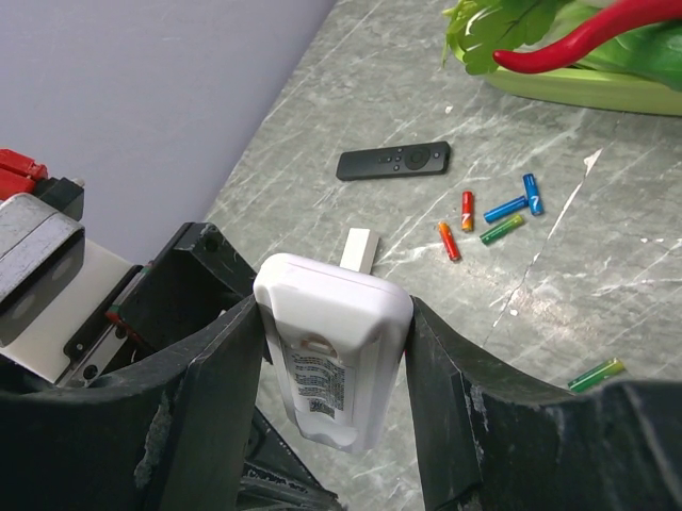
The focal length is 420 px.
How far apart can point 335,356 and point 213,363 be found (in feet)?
0.152

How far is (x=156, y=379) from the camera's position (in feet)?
0.247

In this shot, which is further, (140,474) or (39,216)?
(39,216)

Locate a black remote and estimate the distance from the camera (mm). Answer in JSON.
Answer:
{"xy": [392, 161], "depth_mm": 508}

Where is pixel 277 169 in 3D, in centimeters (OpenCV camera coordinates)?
(-10.9, -12.8, 64.2)

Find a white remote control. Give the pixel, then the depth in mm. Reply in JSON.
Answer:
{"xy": [336, 373], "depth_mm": 140}

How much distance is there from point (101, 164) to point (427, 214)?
0.477 meters

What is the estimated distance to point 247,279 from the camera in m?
0.220

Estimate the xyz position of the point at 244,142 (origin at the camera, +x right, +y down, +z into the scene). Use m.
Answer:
(-0.184, -0.197, 0.741)

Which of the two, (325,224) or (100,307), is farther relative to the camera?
(325,224)

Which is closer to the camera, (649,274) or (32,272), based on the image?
(32,272)

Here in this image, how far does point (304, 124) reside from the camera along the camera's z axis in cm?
64.3

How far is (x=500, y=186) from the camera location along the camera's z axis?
433mm

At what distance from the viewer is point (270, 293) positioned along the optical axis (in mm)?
124

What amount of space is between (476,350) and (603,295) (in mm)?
317

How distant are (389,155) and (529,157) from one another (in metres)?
0.162

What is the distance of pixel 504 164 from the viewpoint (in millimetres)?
439

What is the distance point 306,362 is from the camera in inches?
5.56

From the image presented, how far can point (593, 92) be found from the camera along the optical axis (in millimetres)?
360
